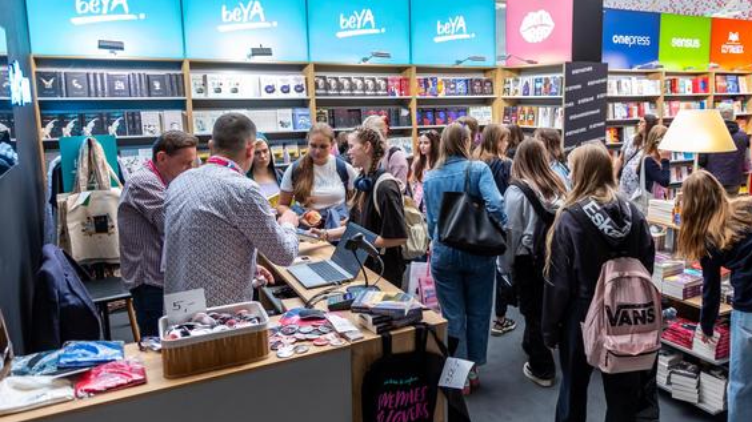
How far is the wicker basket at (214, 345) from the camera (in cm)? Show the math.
Endpoints: (160, 352), (268, 329)
Physical size ≈ 32.9 cm
Size in pixels = sqrt((268 - 160)^2 + (352 - 329)^2) = 110 px
Focal length ≈ 550 px
Distance from the camera = focal length * physical size / size in pixels = 550 * 32.9 / 110 = 164.5 cm
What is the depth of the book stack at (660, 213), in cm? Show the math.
Endpoints: (647, 212), (674, 212)
Physical size ≈ 20.1 cm
Size in pixels = 674 - 647 = 27 px
Distance from the camera = focal length * physical size / size in pixels = 550 * 20.1 / 27 = 409.4 cm
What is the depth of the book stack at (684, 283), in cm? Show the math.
Endpoints: (661, 285), (702, 285)
Physical size ≈ 26.1 cm
Size in pixels = 702 - 661 = 41 px
Distance from the camera = focal length * physical size / size in pixels = 550 * 26.1 / 41 = 350.1 cm
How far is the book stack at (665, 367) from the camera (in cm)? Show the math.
Endpoints: (675, 351), (659, 387)
Physical size ≈ 24.7 cm
Size in pixels = sqrt((675 - 659)^2 + (387 - 351)^2) = 39 px
Distance from the camera = focal length * physical size / size in pixels = 550 * 24.7 / 39 = 348.3 cm
